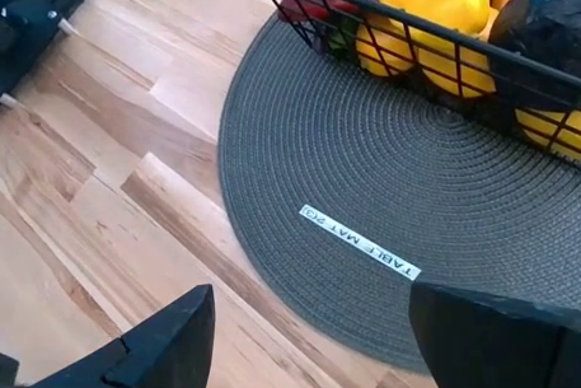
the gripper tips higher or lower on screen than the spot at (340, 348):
Higher.
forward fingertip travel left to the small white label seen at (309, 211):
20.8 cm.
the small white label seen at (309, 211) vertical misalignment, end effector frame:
4.3 cm down.
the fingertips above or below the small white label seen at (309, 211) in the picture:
Below.
